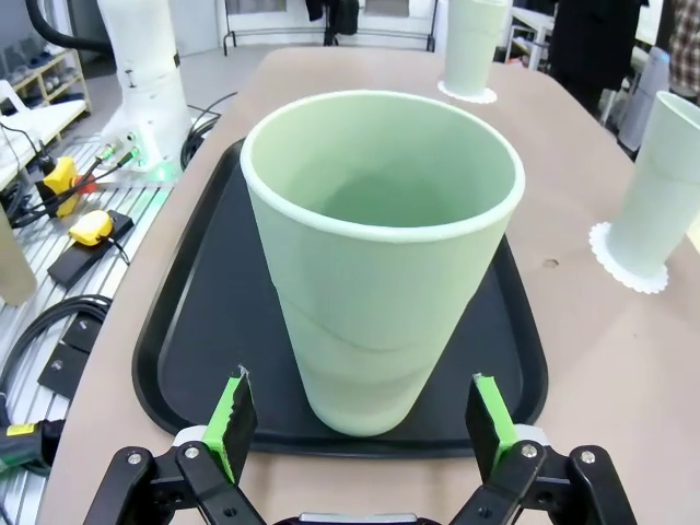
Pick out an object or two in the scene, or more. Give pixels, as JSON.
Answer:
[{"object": "floor", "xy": [246, 63]}]

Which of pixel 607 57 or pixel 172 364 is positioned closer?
pixel 172 364

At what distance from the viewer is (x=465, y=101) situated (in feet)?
1.64

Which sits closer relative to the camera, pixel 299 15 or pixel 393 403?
pixel 393 403

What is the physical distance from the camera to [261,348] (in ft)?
0.83

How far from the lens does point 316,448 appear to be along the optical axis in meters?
0.20

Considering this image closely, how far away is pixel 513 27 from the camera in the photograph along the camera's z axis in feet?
7.88

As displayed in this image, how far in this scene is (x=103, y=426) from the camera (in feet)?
0.72

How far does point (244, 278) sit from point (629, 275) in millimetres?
306

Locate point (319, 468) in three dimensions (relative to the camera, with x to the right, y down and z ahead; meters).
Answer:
(-0.011, 0.105, 0.199)

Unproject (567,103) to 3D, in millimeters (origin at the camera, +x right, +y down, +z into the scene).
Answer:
(335, -252, 483)

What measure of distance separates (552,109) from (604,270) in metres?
0.31

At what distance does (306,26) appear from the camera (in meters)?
2.94

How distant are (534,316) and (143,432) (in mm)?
265

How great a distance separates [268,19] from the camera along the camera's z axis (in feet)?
9.51

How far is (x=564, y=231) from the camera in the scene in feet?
0.98

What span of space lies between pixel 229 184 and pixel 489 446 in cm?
36.4

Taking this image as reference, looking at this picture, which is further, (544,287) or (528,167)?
(528,167)
